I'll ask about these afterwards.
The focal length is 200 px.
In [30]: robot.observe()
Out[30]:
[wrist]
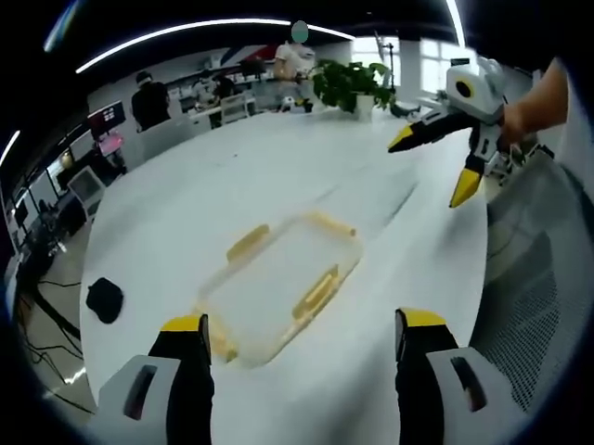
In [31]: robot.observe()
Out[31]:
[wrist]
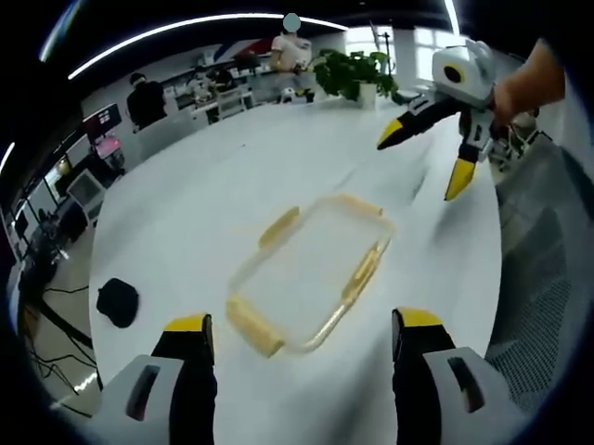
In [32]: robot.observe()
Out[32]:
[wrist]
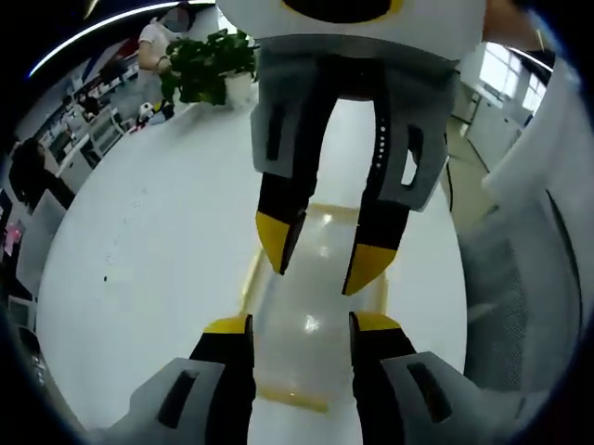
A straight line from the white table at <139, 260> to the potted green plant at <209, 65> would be 46.6 centimetres long.
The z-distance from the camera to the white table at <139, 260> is 23.8 centimetres.
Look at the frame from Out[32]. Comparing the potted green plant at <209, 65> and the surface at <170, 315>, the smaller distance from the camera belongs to the surface at <170, 315>.
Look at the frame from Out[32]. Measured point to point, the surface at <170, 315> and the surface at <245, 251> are 14.0 centimetres apart.
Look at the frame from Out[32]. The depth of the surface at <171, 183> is 33.3 centimetres.
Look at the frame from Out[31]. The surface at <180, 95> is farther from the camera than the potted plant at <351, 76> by 231.0 centimetres.
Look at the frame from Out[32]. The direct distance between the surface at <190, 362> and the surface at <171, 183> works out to 38.6 centimetres.
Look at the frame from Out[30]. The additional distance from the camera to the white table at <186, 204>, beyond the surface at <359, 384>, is 22.4 centimetres.
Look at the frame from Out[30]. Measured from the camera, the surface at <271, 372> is 12.8 centimetres away.
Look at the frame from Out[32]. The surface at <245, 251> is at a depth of 24.7 centimetres.
